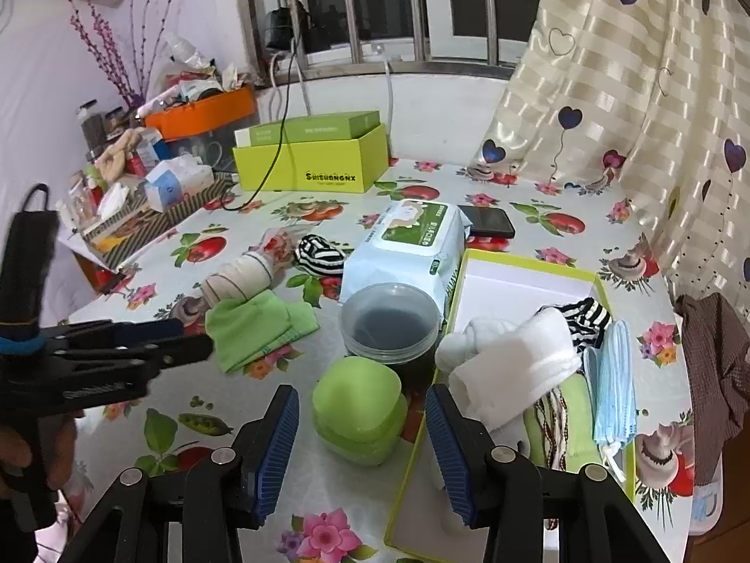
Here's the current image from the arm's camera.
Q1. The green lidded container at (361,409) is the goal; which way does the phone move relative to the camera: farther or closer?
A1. Closer

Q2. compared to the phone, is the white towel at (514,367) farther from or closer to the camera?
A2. Closer

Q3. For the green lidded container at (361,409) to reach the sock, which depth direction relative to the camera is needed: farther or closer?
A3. Farther

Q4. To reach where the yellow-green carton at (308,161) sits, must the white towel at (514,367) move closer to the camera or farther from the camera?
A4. Farther

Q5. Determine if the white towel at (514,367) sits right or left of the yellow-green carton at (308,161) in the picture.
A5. Right

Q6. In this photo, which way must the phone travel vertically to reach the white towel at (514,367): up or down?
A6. Down

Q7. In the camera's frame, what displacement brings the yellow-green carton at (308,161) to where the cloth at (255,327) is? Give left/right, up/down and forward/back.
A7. Left: 1.2cm; down: 27.1cm; back: 21.1cm

